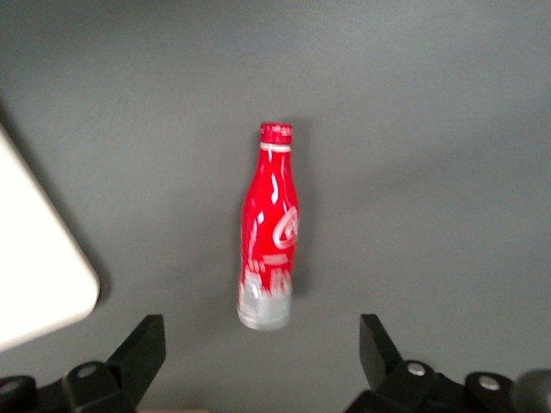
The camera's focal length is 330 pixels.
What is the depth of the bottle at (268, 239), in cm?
29.8
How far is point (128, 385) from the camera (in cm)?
10.8
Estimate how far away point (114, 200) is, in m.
0.315
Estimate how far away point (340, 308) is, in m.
0.355
